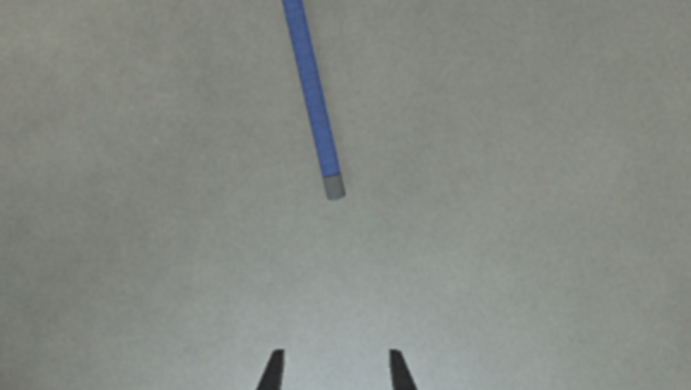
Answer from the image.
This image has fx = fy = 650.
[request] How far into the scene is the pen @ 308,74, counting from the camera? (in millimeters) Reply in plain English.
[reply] Depth: 340 mm.
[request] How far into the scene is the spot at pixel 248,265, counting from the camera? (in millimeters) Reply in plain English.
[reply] Depth: 377 mm.
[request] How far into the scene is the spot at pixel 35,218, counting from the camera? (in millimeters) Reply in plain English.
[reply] Depth: 367 mm.
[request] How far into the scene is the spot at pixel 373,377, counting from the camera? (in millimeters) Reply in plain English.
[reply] Depth: 395 mm.
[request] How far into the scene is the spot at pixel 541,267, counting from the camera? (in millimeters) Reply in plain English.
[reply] Depth: 380 mm.
